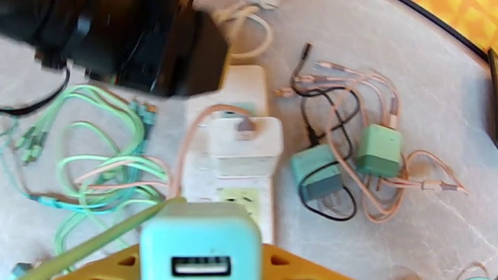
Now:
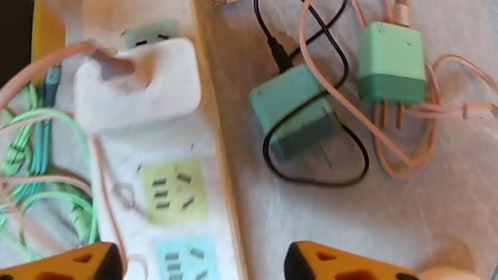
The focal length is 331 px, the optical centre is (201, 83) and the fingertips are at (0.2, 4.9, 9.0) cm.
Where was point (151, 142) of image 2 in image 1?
[233, 174]
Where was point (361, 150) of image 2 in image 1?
[352, 201]
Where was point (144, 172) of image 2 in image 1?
[223, 192]
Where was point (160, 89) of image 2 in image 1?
[260, 141]
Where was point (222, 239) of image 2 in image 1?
[265, 241]
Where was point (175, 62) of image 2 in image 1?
[270, 128]
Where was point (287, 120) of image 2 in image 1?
[312, 174]
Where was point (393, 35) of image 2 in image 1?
[383, 133]
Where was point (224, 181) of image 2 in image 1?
[271, 205]
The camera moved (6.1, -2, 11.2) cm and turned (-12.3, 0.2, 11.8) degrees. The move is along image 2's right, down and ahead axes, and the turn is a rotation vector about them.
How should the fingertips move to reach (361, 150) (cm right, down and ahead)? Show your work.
Match in image 1: (352, 201)
Lens distortion: too large to triangulate
Estimated depth ≈ 17.9 cm
Right of the camera ≈ 9.7 cm
Down from the camera ≈ 4.0 cm
From the fingertips = (right, down, depth) - fingertips = (9.7, 4.0, 17.9) - (0.2, 4.9, 9.0) = (9.5, -0.9, 8.9) cm
Between the fingers? no
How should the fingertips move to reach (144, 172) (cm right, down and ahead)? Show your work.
Match in image 1: (223, 192)
Lens distortion: small
Corrected for the turn = (223, 192) rotated by (12.3, -0.2, -11.8) degrees = (235, 112)
Shift in x = 235 - 144 = 91 px
Pixels from centre = 235 - 201 = 34 px
Depth = (focal length * move right - pixels from centre * move ahead) / shift = (331 * 6.1 - 34 * 11.2) / 91 = (2019.1 - 380.8) / 91 = 1638.3 / 91 = 18.0 cm
Right of the camera ≈ -3.2 cm
Down from the camera ≈ 5.0 cm
From the fingertips = (right, down, depth) - fingertips = (-3.2, 5.0, 18.0) - (0.2, 4.9, 9.0) = (-3.4, 0.1, 9.0) cm
Between the fingers? no
